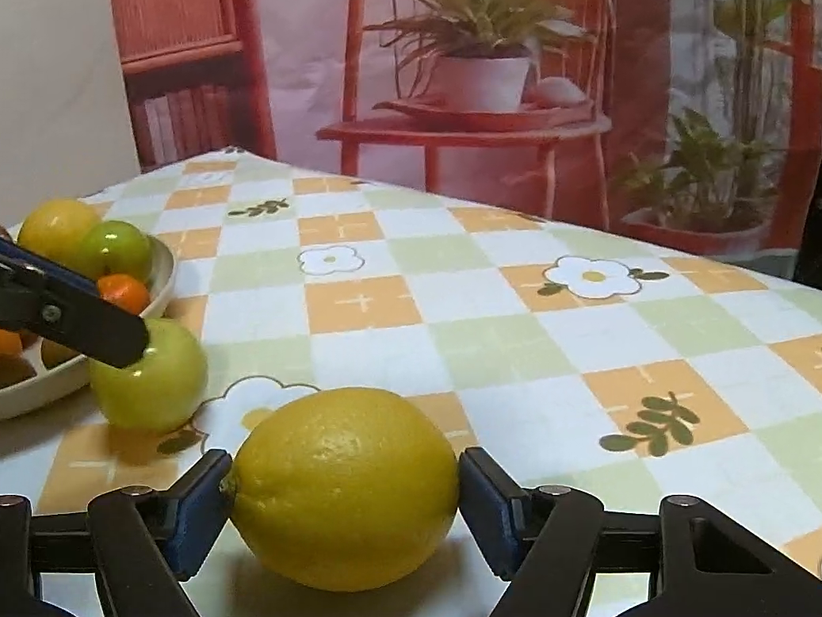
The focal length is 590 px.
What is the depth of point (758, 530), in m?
0.15
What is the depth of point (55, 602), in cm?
15.3
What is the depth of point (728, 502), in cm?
16.5
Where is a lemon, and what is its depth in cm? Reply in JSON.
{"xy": [346, 488], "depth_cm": 11.4}
